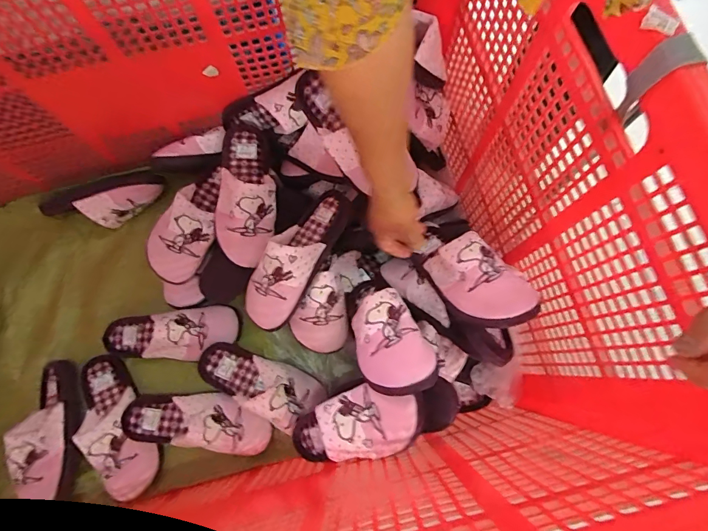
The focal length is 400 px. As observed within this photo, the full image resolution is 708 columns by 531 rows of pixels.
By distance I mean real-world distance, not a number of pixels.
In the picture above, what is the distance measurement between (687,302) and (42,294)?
95.9cm

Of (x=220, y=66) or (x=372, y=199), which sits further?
(x=220, y=66)

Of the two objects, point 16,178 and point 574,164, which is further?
point 16,178

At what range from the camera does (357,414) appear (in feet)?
1.791

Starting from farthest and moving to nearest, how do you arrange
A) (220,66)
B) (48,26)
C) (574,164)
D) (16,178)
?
(16,178) > (220,66) > (48,26) > (574,164)

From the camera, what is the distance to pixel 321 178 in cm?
74.9

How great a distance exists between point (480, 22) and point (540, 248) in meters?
0.313

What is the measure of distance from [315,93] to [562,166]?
0.380 metres

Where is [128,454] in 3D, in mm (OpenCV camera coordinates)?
(-378, 317, 677)

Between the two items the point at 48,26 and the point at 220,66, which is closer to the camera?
the point at 48,26

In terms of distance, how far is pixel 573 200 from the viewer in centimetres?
43.8

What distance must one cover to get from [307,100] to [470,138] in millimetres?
269

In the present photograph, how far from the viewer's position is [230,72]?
643 millimetres

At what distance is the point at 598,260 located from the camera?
1.384ft

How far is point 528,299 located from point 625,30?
0.293m

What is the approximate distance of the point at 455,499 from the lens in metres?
0.349

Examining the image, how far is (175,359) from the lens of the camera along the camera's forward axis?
2.357ft

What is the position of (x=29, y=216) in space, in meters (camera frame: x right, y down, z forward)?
(-0.621, -0.094, 0.773)

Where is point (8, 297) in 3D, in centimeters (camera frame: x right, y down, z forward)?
(-65.8, 6.1, 76.8)

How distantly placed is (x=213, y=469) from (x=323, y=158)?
1.858ft

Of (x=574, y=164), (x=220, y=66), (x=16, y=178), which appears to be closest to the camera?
(x=574, y=164)

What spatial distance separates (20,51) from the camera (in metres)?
0.527

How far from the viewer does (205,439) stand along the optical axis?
634mm
